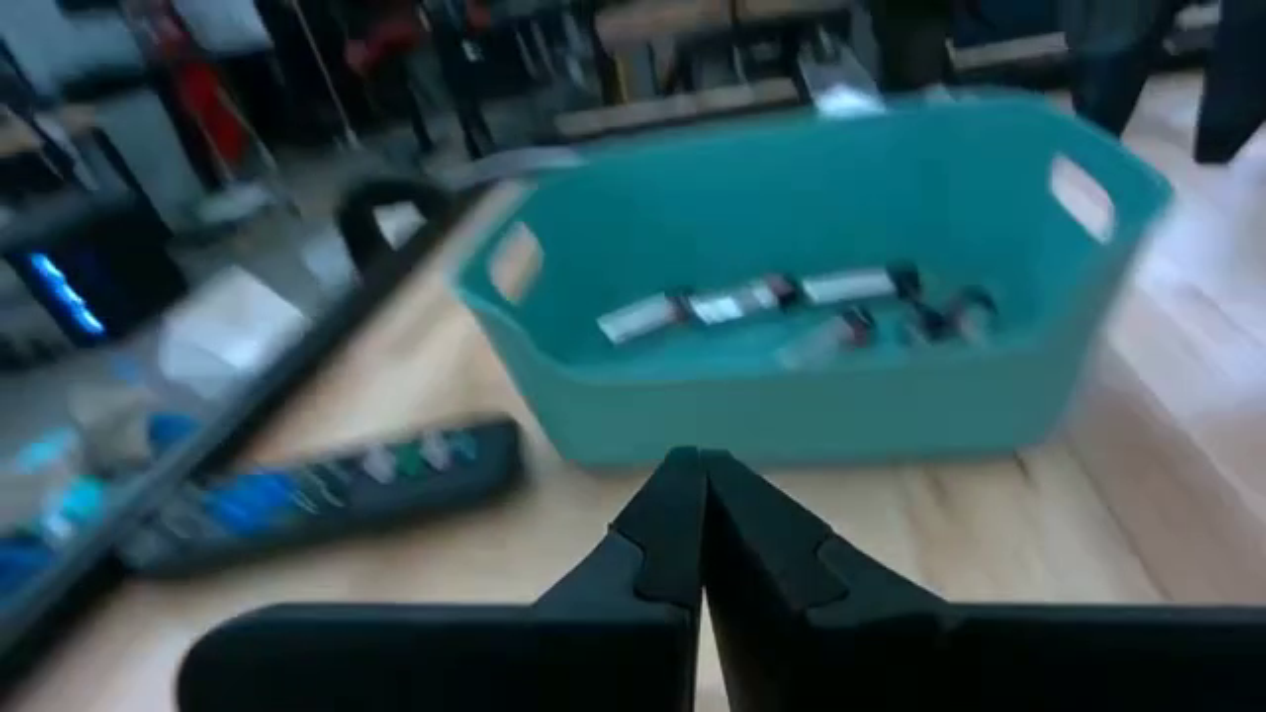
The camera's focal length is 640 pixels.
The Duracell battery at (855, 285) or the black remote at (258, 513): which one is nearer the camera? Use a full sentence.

Depth-wise, of the Duracell battery at (855, 285) and the black remote at (258, 513), the nearer is the black remote.

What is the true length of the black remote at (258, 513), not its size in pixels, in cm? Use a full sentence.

The length of the black remote at (258, 513) is about 14.0 centimeters.

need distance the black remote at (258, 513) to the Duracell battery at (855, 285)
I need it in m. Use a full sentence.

The 3D distance between the black remote at (258, 513) and the Duracell battery at (855, 285) comes to 0.251 meters.

